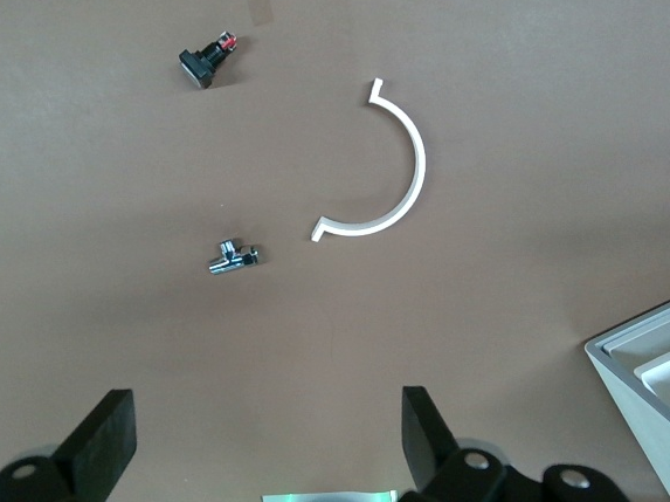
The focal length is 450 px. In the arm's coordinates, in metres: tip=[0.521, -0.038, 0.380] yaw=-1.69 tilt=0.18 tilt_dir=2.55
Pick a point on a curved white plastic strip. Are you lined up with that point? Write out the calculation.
Curved white plastic strip: pixel (349, 229)
Spot straight below the gripper: (318, 197)
Error right in the image ≈ 0.037 m
Error up in the image ≈ -0.036 m
Image right, in the arm's axes = (cos(yaw), sin(yaw)) = (cos(-1.69), sin(-1.69)) = (-0.119, -0.993)
Image up, in the arm's axes = (-sin(yaw), cos(yaw)) = (0.993, -0.119)
Move = error right × image right + error up × image up = 0.037 × (-0.119, -0.993) + (-0.036) × (0.993, -0.119) = (-0.040, -0.032) m
Target = tip + move = (0.521, -0.038) + (-0.040, -0.032) = (0.481, -0.070) m
Length of the move = √((-0.040)² + (-0.032)²) = 0.051 m
Lined up (within 0.02 m)? 0.051 ≥ 0.02, so no
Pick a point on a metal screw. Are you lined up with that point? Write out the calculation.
Metal screw: pixel (572, 478)
Spot straight below the gripper: (318, 197)
Error right in the image ≈ 0.074 m
Error up in the image ≈ 0.025 m (as if seen from straight overhead; perspective puts the point's pixel below the landing spot)
Image right, in the arm's axes = (cos(yaw), sin(yaw)) = (cos(-1.69), sin(-1.69)) = (-0.119, -0.993)
Image up, in the arm's axes = (-sin(yaw), cos(yaw)) = (0.993, -0.119)
Move = error right × image right + error up × image up = 0.074 × (-0.119, -0.993) + 0.025 × (0.993, -0.119) = (0.016, -0.076) m
Target = tip + move = (0.521, -0.038) + (0.016, -0.076) = (0.537, -0.114) m
Length of the move = √(0.016² + (-0.076)²) = 0.078 m
Lined up (within 0.02 m)? 0.078 ≥ 0.02, so no
